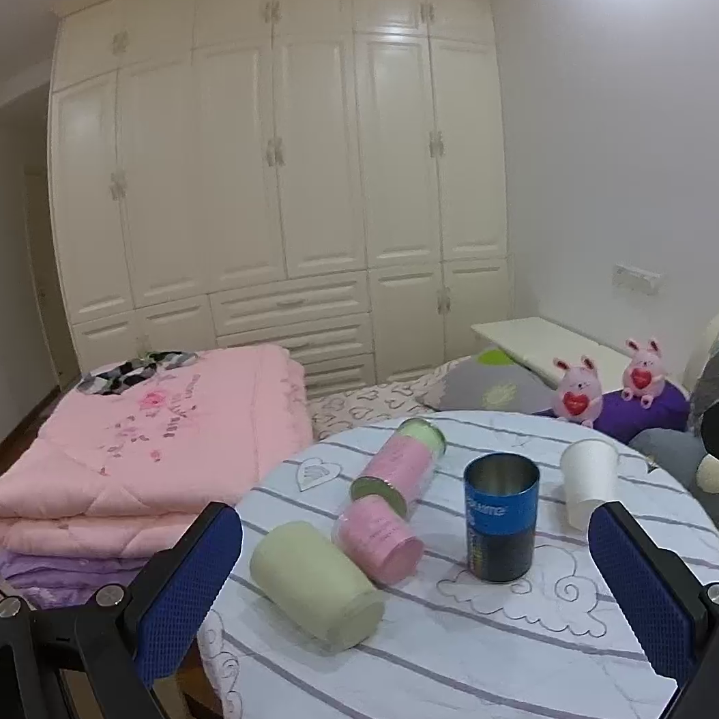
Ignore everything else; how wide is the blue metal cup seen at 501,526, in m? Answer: Close to 0.062m.
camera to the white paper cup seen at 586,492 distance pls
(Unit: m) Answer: I'd estimate 0.392m.
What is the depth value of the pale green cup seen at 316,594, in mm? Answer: It's roughly 288mm from the lens.
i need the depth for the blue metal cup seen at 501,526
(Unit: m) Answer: 0.326m from the camera.
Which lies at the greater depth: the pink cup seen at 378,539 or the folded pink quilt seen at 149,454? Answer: It would be the folded pink quilt.
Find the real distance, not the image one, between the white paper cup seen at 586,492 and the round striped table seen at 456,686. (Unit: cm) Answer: Estimated: 23.0cm.
